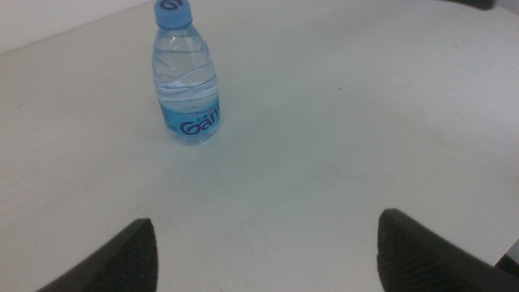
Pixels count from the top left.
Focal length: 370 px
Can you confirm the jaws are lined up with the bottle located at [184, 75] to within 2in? no
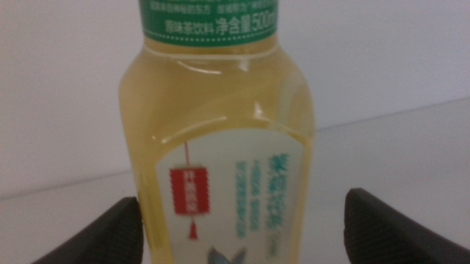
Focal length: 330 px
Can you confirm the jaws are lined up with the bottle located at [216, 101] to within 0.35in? no
